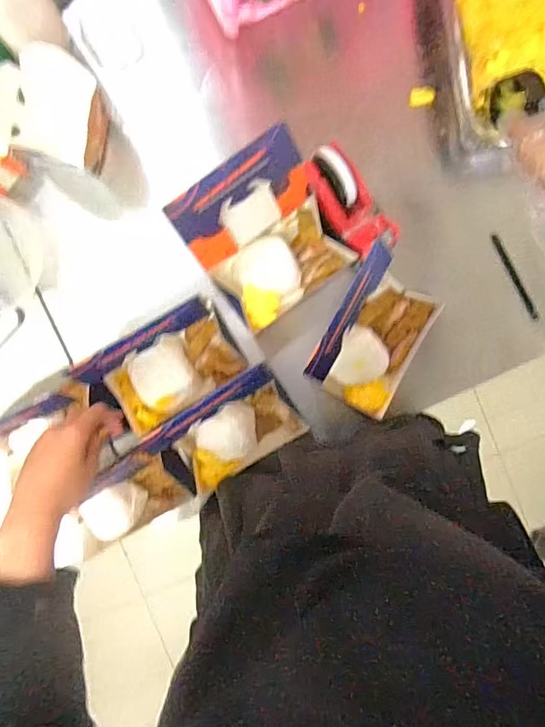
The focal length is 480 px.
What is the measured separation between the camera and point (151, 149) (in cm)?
77.8

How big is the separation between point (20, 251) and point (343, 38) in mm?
584

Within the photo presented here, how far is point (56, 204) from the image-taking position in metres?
0.684

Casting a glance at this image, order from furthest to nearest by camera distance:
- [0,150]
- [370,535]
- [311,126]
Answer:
[311,126], [0,150], [370,535]

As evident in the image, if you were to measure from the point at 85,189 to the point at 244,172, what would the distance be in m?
0.262

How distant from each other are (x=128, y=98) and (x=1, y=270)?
33.0 centimetres

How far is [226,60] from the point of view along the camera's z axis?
2.530ft

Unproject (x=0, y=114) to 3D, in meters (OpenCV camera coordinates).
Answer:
(-0.353, -0.324, 0.621)

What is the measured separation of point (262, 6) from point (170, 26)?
0.470 feet

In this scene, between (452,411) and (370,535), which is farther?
(452,411)

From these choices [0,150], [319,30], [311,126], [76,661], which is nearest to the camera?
[76,661]

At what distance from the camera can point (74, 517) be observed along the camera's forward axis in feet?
2.198

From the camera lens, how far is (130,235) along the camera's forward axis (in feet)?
2.378

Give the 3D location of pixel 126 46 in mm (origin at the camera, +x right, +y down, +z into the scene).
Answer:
(-218, -474, 715)

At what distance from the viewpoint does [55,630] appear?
416mm

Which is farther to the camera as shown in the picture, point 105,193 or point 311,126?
point 311,126

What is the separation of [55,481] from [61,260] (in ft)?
1.254

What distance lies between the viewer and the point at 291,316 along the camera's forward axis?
2.270ft

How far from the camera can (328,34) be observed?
0.743 meters

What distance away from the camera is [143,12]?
2.309 feet

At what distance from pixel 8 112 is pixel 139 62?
0.729 feet

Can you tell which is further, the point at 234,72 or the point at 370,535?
the point at 234,72

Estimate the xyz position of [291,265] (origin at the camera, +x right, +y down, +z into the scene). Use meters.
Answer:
(0.025, -0.132, 0.643)
